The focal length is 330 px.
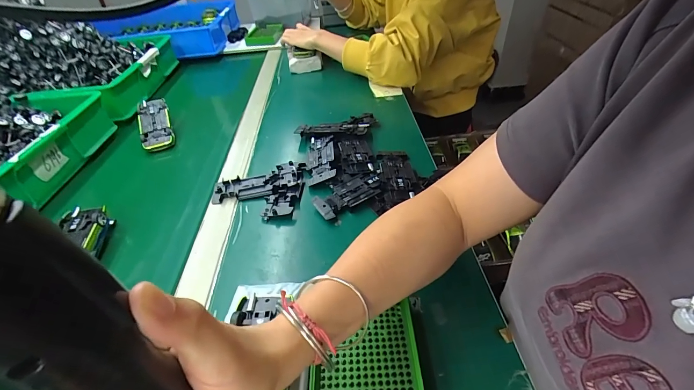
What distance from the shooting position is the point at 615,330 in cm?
17.4

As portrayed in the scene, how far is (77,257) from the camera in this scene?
10.9 centimetres

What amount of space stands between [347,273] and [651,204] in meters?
0.18

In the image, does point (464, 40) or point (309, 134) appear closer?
point (309, 134)

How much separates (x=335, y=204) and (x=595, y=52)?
307mm

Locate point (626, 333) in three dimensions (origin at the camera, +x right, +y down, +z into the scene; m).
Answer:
(0.144, 0.072, 0.171)

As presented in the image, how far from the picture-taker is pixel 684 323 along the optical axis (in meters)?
0.16

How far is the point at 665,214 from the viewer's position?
6.61 inches

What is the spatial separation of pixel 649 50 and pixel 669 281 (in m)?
0.13

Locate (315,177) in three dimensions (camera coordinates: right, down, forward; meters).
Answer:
(-0.048, -0.027, 0.492)

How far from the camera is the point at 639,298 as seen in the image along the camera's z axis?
172 millimetres

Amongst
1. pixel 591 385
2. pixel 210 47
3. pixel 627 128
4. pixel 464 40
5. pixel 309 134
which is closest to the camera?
pixel 591 385

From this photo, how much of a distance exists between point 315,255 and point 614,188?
29.2 centimetres

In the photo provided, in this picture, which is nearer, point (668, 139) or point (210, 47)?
point (668, 139)

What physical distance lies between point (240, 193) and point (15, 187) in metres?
0.31

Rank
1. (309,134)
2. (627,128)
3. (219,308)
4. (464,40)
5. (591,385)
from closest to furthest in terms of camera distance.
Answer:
(591,385)
(627,128)
(219,308)
(309,134)
(464,40)

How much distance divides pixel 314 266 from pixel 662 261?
29.8 cm

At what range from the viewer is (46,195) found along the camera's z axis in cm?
50.9

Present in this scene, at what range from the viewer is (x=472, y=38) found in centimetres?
79.2

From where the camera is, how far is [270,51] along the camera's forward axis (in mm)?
1021

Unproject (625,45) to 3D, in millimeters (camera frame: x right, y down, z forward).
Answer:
(173, -93, 206)

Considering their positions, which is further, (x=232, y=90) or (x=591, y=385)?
(x=232, y=90)

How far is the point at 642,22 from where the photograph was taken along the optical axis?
0.20 metres
